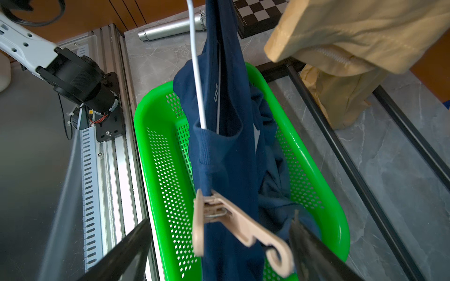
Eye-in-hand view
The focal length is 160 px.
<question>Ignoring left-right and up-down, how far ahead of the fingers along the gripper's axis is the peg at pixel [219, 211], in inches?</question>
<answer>0.3 inches</answer>
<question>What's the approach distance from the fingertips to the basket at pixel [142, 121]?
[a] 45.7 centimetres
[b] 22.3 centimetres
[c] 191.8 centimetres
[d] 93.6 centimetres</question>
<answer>[b] 22.3 centimetres</answer>
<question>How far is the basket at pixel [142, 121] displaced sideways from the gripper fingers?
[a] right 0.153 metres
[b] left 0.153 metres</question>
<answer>[b] left 0.153 metres</answer>
